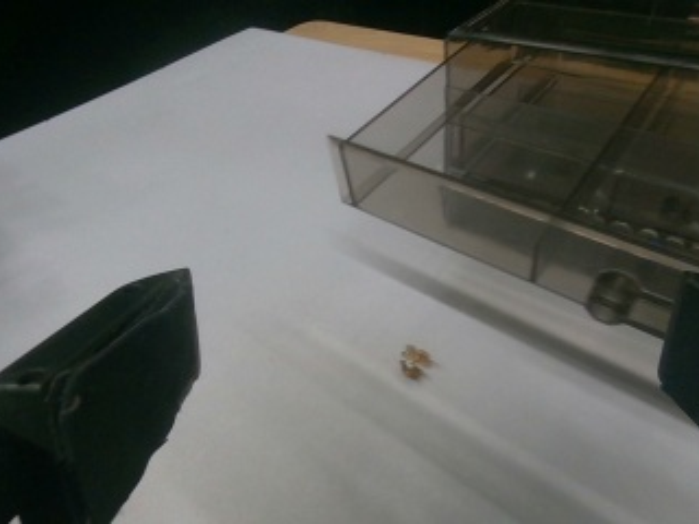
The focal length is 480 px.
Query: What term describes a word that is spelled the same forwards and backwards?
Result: A palindrome
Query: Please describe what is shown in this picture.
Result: The picture shows a smoky, translucent plastic organizer with a drawer pulled out over a white surface, a small gold-coloured object lying nearby, and dark gripper jaws at the left and right edges.
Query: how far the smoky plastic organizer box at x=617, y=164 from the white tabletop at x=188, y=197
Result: Approximately 10.3 inches
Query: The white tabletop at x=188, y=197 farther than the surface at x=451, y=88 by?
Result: Approximately 4.9 inches
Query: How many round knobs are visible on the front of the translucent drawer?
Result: One round knob is visible on the front of the drawer.
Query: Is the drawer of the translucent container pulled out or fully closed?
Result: The drawer is pulled out.
